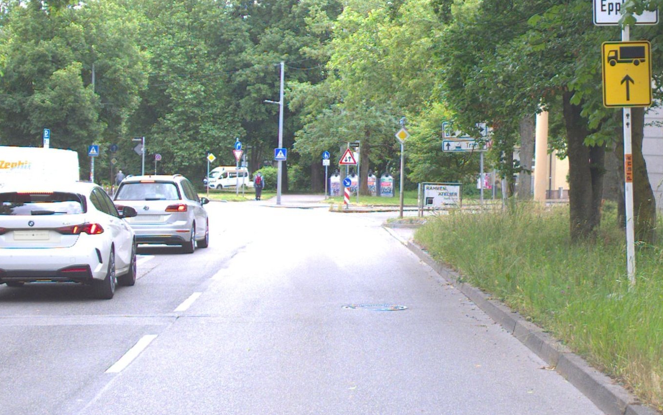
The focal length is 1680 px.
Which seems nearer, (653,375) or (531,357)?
(653,375)

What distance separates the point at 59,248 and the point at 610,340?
367 inches

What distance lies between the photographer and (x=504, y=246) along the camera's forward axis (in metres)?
23.6

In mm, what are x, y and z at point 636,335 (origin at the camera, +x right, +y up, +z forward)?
(2118, -880, 11658)

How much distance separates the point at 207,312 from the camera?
18.9m

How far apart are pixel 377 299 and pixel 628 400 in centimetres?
1070

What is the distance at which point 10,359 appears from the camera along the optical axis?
14.3 meters

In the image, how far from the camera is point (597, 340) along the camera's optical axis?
13135mm

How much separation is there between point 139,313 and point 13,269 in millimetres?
2025

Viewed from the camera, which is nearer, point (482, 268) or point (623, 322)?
point (623, 322)

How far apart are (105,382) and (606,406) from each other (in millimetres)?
3790

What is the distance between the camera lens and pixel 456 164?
56.4 m

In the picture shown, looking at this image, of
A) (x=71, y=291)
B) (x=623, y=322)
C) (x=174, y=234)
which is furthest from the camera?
(x=174, y=234)

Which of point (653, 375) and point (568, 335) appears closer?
point (653, 375)

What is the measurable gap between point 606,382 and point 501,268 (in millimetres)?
10374

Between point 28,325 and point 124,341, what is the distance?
2015 mm

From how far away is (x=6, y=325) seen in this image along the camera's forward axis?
17.6 metres

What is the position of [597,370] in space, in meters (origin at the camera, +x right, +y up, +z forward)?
(1.98, -1.20, 12.50)

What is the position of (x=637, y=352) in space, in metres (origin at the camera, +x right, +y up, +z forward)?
(2.09, -0.98, 11.46)

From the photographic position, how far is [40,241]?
2011 cm

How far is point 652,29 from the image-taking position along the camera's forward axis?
602 inches

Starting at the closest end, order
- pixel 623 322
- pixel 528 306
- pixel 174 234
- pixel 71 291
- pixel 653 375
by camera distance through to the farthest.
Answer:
pixel 653 375
pixel 623 322
pixel 528 306
pixel 71 291
pixel 174 234

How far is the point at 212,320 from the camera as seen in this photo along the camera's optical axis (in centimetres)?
1819
